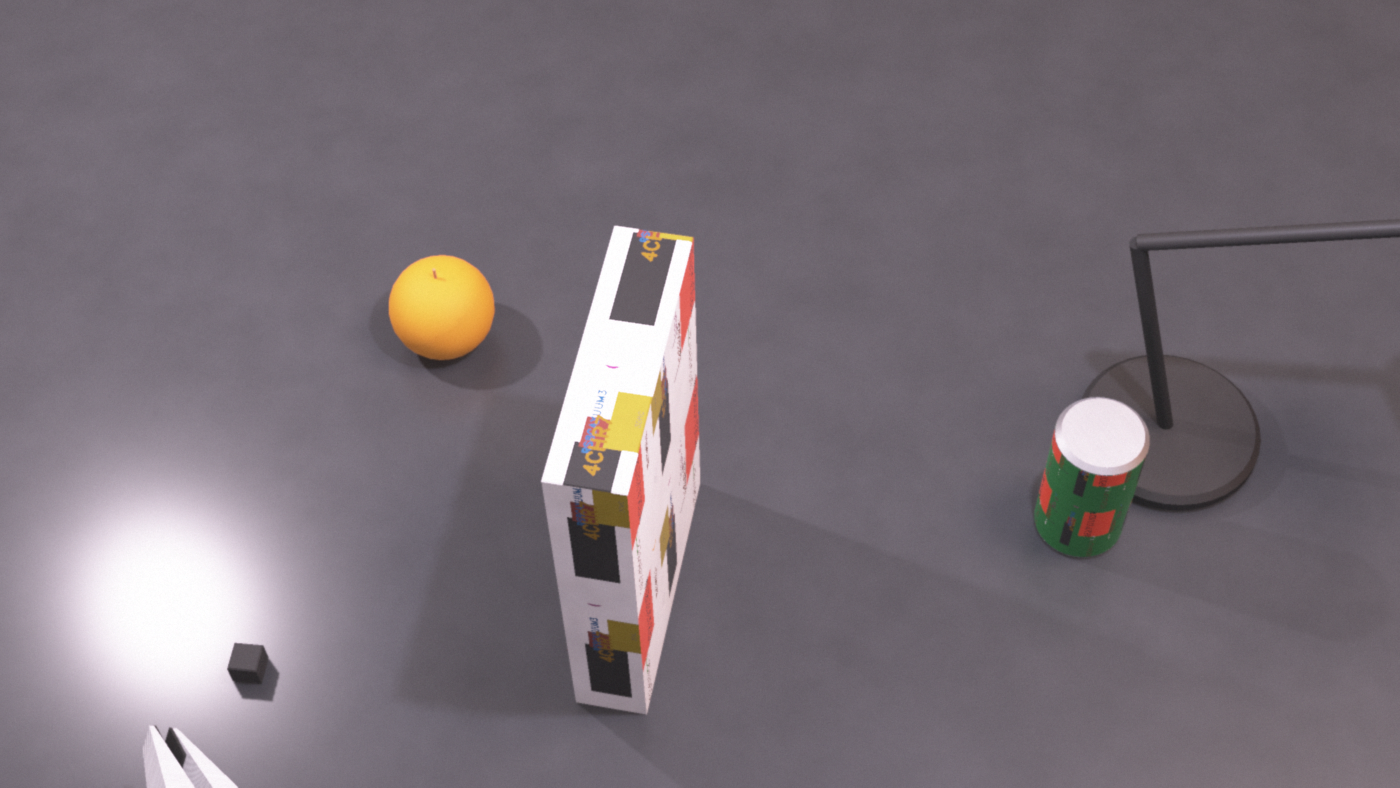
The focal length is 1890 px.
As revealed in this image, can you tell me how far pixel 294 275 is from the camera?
5.172ft

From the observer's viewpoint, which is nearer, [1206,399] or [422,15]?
[1206,399]

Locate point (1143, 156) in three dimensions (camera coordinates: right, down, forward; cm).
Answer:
(38.3, -20.5, 163.7)

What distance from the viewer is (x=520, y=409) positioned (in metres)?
1.496

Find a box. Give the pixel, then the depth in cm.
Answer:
[626,468], 111.1 cm

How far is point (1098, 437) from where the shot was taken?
1326 mm

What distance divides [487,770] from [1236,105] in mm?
880

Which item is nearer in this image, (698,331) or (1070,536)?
(1070,536)

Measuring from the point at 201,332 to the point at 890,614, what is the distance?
606 millimetres

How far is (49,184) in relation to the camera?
1.638 m

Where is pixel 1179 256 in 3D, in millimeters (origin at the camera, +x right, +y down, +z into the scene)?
(398, -114, 1574)

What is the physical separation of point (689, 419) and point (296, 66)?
0.612 metres

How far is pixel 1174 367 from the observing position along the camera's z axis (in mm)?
1487

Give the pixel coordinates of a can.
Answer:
(1091, 476)

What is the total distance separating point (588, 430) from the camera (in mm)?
1127

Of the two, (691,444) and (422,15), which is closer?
(691,444)

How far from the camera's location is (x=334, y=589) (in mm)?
1405

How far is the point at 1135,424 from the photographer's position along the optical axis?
52.45 inches

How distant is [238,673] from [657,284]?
1.427 ft
